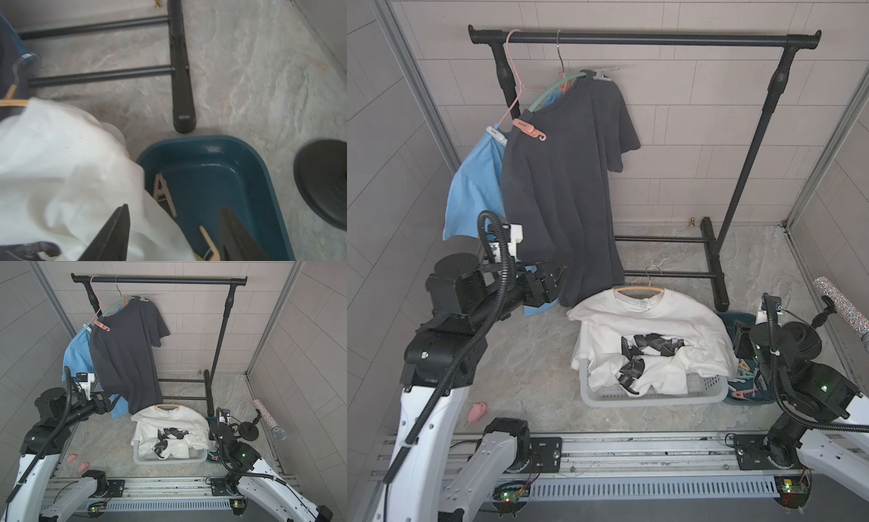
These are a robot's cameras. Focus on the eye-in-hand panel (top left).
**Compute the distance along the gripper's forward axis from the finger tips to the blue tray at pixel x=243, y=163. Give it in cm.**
For the fingertips to be even with the blue tray at pixel x=243, y=163, the arm must advance 13.4 centimetres.

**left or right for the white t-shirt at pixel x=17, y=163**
To reach the white t-shirt at pixel x=17, y=163, the hand has to go left.

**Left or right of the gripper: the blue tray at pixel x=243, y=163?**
Aligning the TCP with the blue tray at pixel x=243, y=163 requires a shift to the right.

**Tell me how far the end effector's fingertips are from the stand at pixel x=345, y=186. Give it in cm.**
Measured at the fingertips, my distance to the stand at pixel x=345, y=186 is 27.3 centimetres.

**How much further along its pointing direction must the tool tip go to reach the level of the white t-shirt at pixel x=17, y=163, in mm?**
The axial distance from the jaws to the white t-shirt at pixel x=17, y=163 is 90 millimetres.

